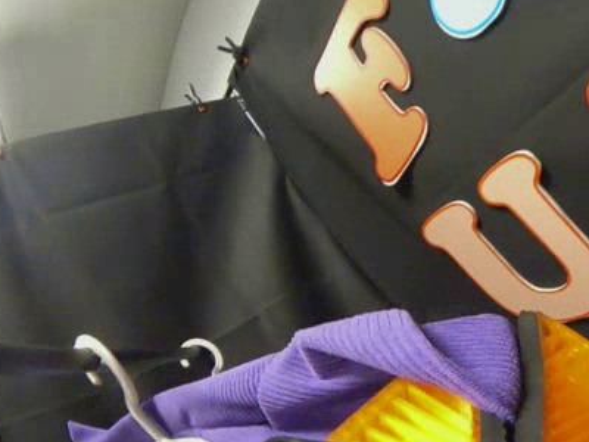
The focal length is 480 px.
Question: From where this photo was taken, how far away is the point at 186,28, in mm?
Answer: 2212 millimeters

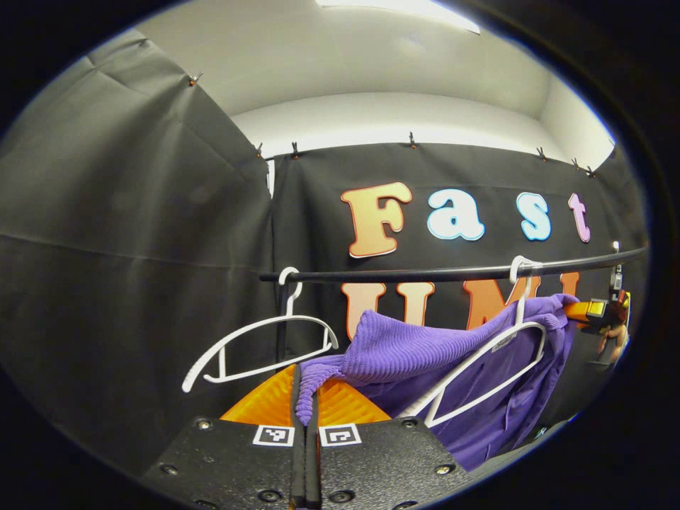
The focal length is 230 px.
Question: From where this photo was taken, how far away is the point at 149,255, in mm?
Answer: 161 millimeters

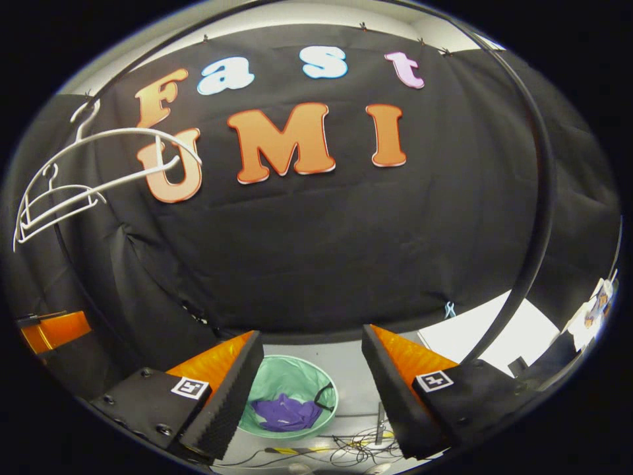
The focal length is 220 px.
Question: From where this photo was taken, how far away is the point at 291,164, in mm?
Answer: 760 millimeters

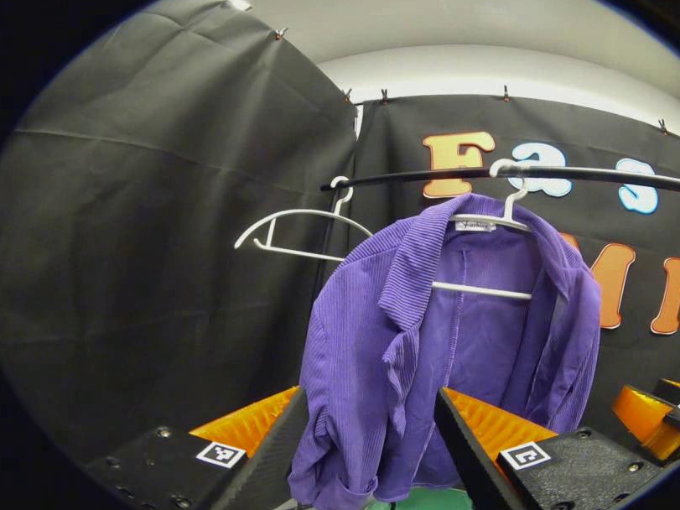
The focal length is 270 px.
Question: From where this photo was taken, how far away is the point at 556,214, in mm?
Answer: 345 millimeters

